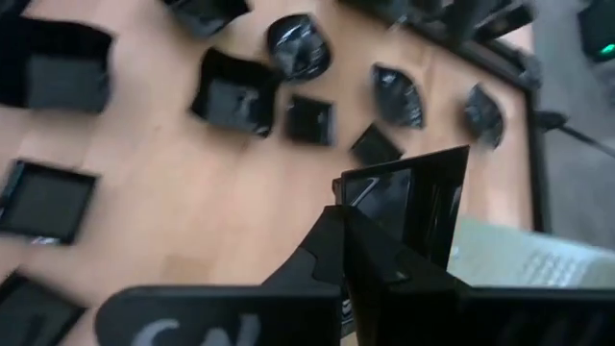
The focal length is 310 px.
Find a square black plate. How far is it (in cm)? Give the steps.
Position in the image: (45, 196)
Edges: (37, 237), (53, 167)
Size in the image = √((53 - 37)² + (237 - 167)²) = 72 px
Physical size ≈ 5.9 cm
Depth = focal length × physical size / size in the image = 310 × 5.9 / 72 = 25.4 cm
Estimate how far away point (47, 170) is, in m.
0.265
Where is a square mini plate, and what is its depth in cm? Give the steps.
Position in the image: (310, 114)
Edges: (287, 116), (334, 123)
Size in the image = √((334 - 287)² + (123 - 116)²) = 48 px
Physical size ≈ 6.0 cm
Depth = focal length × physical size / size in the image = 310 × 6.0 / 48 = 38.8 cm
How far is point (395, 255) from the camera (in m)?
0.070
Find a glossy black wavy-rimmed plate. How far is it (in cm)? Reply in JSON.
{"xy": [204, 15], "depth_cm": 35.3}
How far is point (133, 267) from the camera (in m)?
0.278
